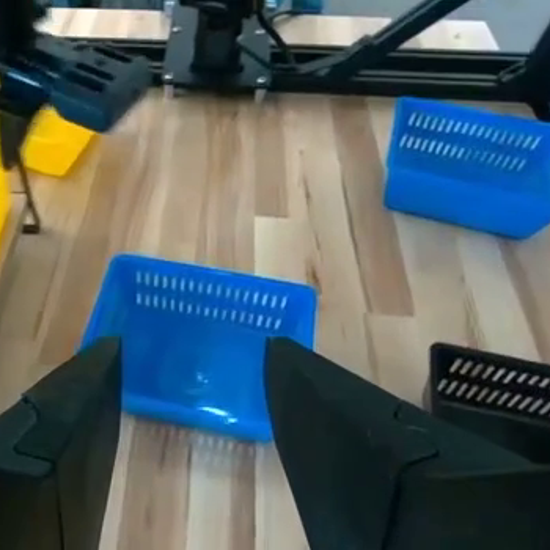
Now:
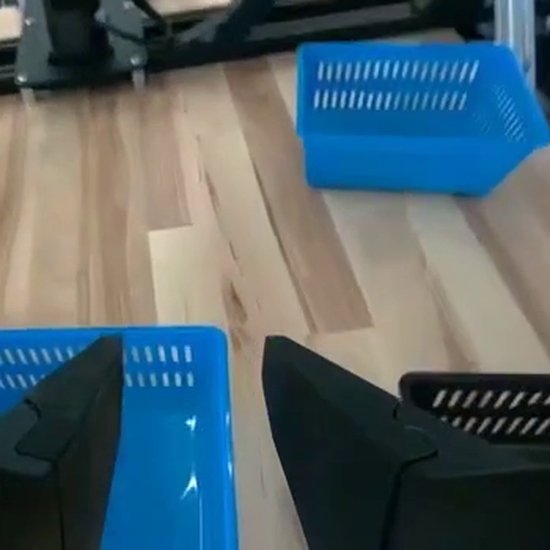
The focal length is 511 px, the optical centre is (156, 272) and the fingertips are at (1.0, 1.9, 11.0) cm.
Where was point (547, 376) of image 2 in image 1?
[544, 365]
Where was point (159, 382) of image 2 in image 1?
[254, 321]
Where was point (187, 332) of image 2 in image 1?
[286, 286]
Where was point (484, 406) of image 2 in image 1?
[488, 378]
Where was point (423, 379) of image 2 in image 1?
[447, 349]
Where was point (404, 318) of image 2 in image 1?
[439, 316]
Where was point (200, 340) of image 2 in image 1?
[295, 294]
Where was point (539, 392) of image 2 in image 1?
[536, 375]
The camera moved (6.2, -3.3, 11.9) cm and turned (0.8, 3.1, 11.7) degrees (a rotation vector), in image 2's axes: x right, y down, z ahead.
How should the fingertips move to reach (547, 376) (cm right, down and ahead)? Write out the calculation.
In image 1: (544, 365)
Lens distortion: small
With the camera's turn undone = (544, 365) rotated by (-0.8, -3.1, -11.7) degrees = (514, 294)
Parallax in y = 294 - 376 = -82 px
Pixels from centre = 294 - 272 = 22 px
Depth = (focal length * move down - pixels from centre * move ahead) / parallax = (511 * (-3.3) - 22 * 11.9) / (-82) = (-1686.3 - 261.8) / (-82) = -1948.1 / (-82) = 23.8 cm
Right of the camera ≈ 18.5 cm
Down from the camera ≈ 4.9 cm
Offset = (right, down, depth) - fingertips = (18.5, 4.9, 23.8) - (1.0, 1.9, 11.0) = (17.5, 3.0, 12.8) cm
Between the fingers? no
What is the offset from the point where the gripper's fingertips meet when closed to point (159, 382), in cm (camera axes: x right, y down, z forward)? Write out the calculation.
In image 1: (254, 321)
Lens distortion: small
With the camera's turn undone = (254, 321) rotated by (-0.8, -3.1, -11.7) degrees = (234, 310)
Parallax in x = 234 - 159 = 75 px
Pixels from centre = 234 - 156 = 78 px
Depth = (focal length * move right - pixels from centre * move ahead) / parallax = (511 * 6.2 - 78 * 11.9) / 75 = (3168.2 - 928.2) / 75 = 2240 / 75 = 29.9 cm
Right of the camera = (x - centre x) * depth / focal length = (159 - 156) * 29.9 / 511 = 0.2 cm
Down from the camera = (y - centre y) * depth / focal length = (382 - 272) * 29.9 / 511 = 6.4 cm
Offset = (right, down, depth) - fingertips = (0.2, 6.4, 29.9) - (1.0, 1.9, 11.0) = (-0.8, 4.5, 18.9) cm
Between the fingers? no
